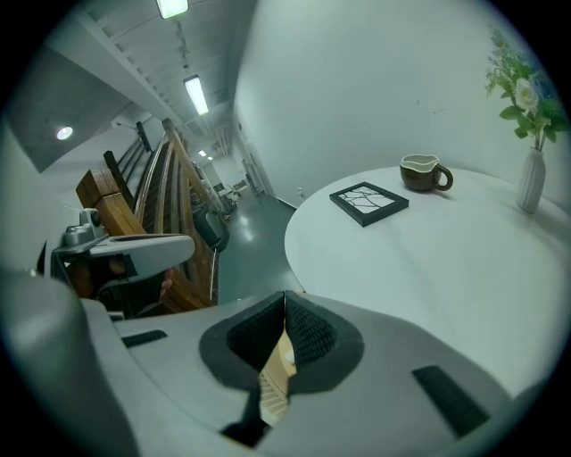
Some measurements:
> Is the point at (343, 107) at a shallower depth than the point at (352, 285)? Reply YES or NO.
NO
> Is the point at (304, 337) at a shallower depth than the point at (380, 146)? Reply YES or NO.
YES
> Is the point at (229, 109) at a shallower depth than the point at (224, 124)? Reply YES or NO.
YES
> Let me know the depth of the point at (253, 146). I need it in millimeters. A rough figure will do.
2265 mm
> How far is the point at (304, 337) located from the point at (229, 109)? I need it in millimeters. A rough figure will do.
3625 mm
